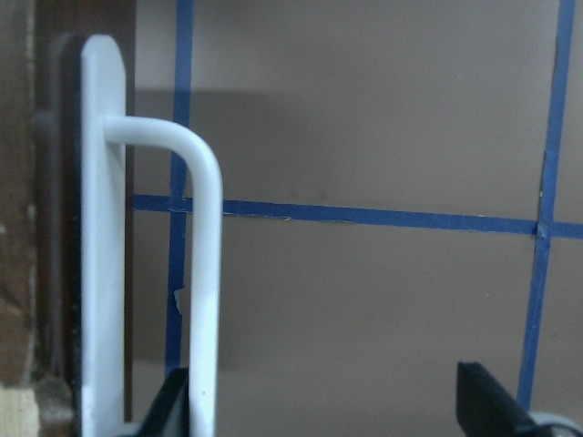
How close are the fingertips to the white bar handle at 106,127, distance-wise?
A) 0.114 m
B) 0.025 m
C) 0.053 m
A) 0.114 m
